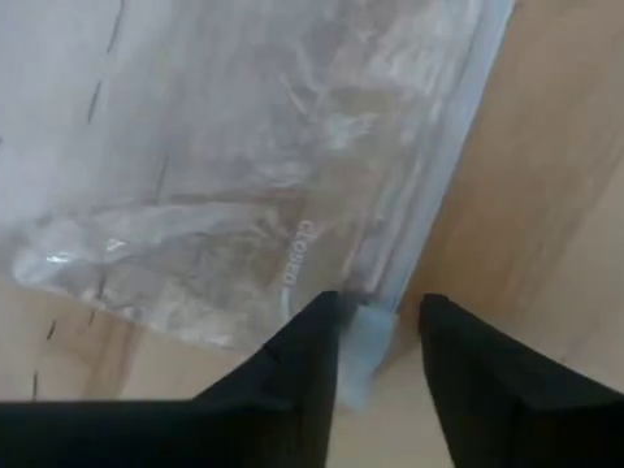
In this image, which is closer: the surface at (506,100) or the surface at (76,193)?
the surface at (506,100)
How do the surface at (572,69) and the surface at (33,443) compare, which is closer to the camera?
the surface at (33,443)
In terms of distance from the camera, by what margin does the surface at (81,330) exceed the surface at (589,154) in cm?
3.6 centimeters
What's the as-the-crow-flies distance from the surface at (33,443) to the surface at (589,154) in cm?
10.3 centimeters
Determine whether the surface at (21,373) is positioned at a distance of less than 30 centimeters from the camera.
yes
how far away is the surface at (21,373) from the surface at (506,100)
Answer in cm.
15.2 centimeters
